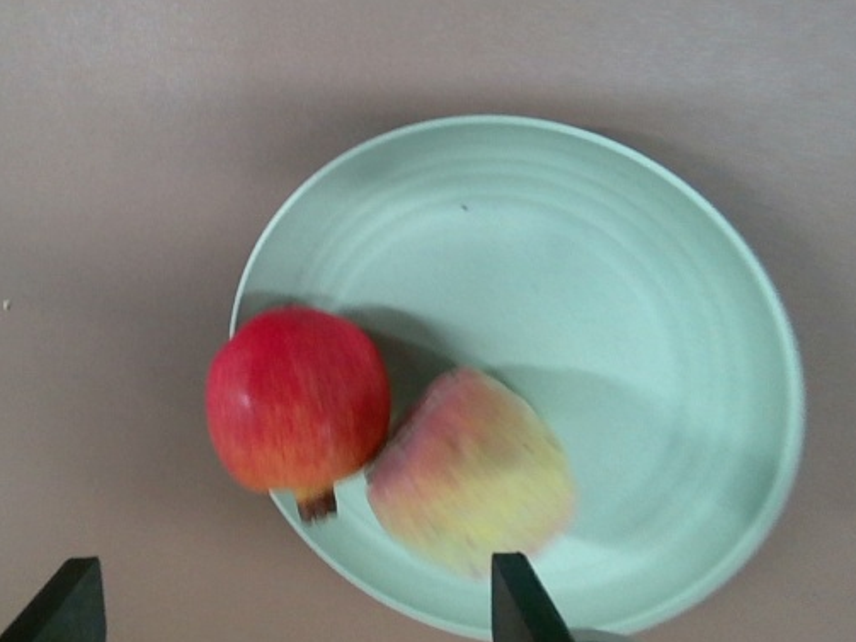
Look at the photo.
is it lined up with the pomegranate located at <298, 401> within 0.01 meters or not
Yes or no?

no

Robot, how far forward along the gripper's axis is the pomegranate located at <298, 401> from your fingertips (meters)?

0.08

